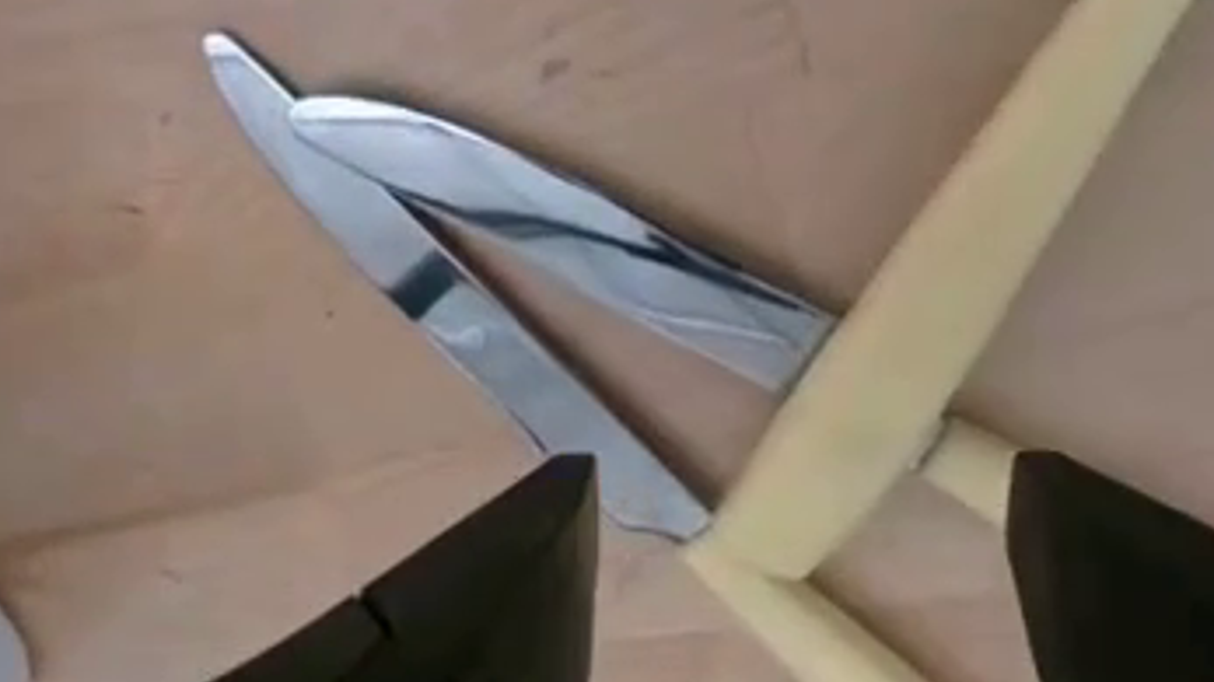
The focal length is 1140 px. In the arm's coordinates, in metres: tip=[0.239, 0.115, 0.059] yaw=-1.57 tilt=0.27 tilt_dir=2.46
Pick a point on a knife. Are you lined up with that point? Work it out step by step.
Knife: pixel (673, 285)
Spot straight below the gripper: (844, 184)
Offset right in the picture ≈ -0.024 m
Offset up in the picture ≈ -0.017 m
Picture right, in the arm's axes = (cos(yaw), sin(yaw)) = (cos(-1.57), sin(-1.57)) = (0.001, -1.000)
Picture up, in the arm's axes = (-sin(yaw), cos(yaw)) = (1.000, 0.001)
Move = offset right * picture right + offset up * picture up = -0.024 * (0.001, -1.000) + (-0.017) * (1.000, 0.001) = (-0.017, 0.024) m
New position = tip + move = (0.239, 0.115) + (-0.017, 0.024) = (0.222, 0.139) m
Length of the move = sqrt((-0.017)^2 + 0.024^2) = 0.029 m
Lined up (within 0.02 m)? 0.029 >= 0.02, so no
